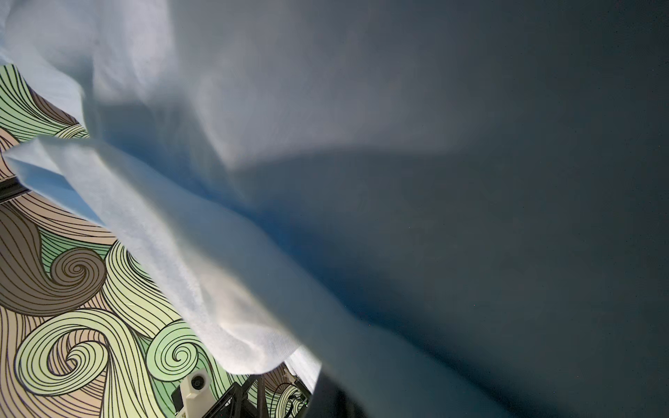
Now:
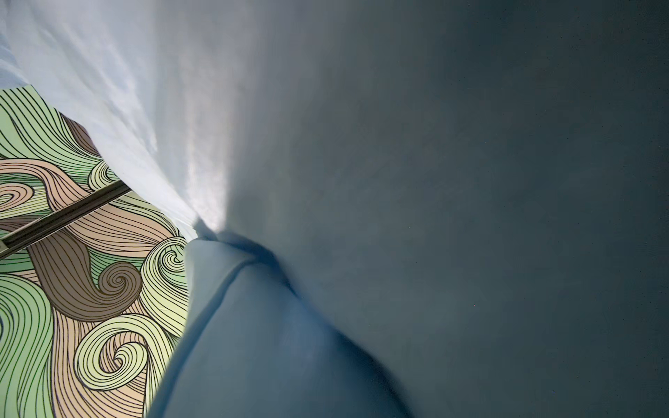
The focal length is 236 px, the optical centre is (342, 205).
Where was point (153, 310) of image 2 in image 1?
[118, 305]
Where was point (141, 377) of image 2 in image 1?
[99, 380]
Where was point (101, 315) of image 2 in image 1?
[53, 308]
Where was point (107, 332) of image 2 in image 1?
[59, 329]
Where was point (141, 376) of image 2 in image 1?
[99, 379]
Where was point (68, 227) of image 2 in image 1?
[13, 201]
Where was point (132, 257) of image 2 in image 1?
[96, 244]
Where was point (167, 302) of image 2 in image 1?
[135, 296]
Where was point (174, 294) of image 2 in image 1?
[143, 288]
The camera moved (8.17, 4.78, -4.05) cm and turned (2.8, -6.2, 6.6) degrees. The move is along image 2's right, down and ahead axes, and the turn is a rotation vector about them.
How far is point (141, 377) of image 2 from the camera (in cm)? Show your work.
In image 1: (99, 380)
Lens distortion: small, but non-square pixels can throw off triangulation
Depth by eye: about 66.7 cm
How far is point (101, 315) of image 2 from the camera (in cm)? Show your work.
In image 1: (53, 308)
Lens distortion: small, but non-square pixels can throw off triangulation
Depth by eye: about 67.0 cm
